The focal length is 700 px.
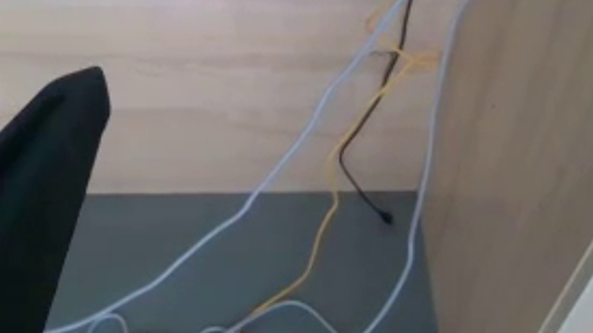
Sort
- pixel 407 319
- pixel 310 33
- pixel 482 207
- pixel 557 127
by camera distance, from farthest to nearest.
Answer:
pixel 407 319, pixel 310 33, pixel 482 207, pixel 557 127

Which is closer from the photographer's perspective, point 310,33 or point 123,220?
point 310,33

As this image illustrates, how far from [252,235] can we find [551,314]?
58.7 centimetres

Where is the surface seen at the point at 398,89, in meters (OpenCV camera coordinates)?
(0.148, -0.109, 1.042)

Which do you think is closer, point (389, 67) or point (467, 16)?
point (467, 16)

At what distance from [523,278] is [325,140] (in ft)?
1.54

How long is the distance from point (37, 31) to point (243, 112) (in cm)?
30.5

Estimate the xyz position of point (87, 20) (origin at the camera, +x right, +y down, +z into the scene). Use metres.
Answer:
(-0.273, -0.190, 0.962)

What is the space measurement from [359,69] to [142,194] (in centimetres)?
43.7

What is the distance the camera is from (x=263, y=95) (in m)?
1.06

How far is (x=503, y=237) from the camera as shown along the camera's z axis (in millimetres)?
792

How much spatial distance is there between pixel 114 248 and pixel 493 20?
680 millimetres

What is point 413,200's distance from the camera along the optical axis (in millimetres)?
1204

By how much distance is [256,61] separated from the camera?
1.01m

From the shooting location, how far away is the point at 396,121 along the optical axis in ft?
3.59

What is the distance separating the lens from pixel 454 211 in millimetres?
988

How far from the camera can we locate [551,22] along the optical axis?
0.65 meters

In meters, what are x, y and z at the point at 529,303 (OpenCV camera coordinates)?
(0.231, 0.137, 0.719)

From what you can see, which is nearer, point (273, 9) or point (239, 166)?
point (273, 9)

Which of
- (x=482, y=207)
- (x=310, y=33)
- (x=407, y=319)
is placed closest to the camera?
(x=482, y=207)

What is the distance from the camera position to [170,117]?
1.09m

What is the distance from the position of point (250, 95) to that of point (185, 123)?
115 millimetres

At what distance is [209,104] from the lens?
3.525ft
